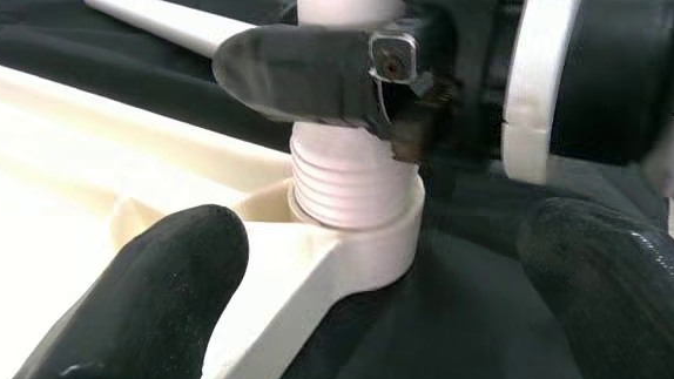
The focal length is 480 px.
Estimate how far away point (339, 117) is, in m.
0.13
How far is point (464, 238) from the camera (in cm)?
21.2
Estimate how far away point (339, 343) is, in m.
0.17
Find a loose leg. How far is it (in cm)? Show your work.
Location: (152, 17)
Opposite edges: (161, 38), (170, 3)
Size in pixels = sqrt((170 - 161)^2 + (38 - 3)^2) = 36 px
Physical size ≈ 3.0 cm
Depth = focal length * physical size / size in pixels = 480 * 3.0 / 36 = 40.0 cm
